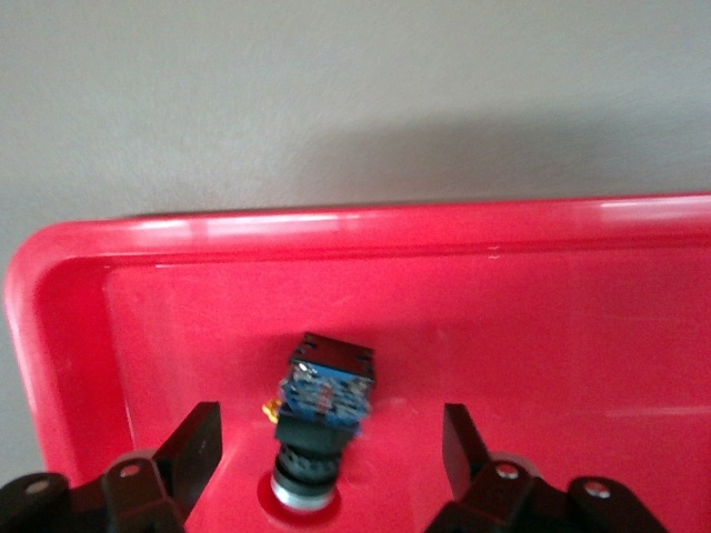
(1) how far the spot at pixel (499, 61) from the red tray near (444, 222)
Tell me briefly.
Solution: The distance is about 6.9 centimetres.
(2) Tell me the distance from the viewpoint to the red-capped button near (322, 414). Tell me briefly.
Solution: The depth is 17.1 centimetres.
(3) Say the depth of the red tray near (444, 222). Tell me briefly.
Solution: Estimated at 15.1 centimetres.
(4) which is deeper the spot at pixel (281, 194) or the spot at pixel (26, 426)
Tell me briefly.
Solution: The spot at pixel (26, 426) is the farther one.
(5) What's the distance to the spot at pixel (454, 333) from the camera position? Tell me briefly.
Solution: About 18.9 centimetres.
